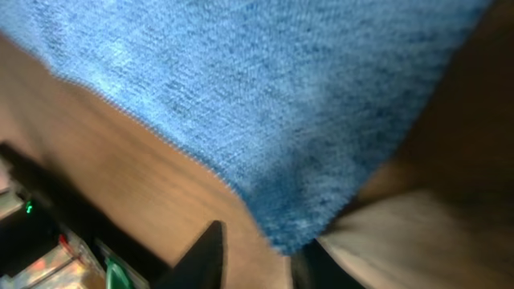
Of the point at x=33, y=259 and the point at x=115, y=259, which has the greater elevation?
The point at x=33, y=259
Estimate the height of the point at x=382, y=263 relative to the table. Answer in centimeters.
0.0cm
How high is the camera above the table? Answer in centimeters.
5.8cm
